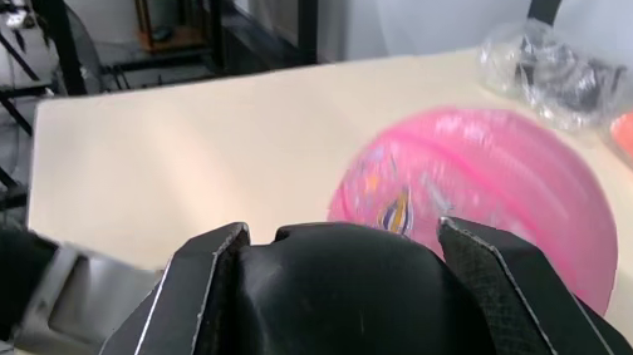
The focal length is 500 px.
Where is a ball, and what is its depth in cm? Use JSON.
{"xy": [486, 166], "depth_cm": 25.1}
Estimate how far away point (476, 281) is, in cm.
8.0
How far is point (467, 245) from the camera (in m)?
0.083
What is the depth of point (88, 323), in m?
0.259
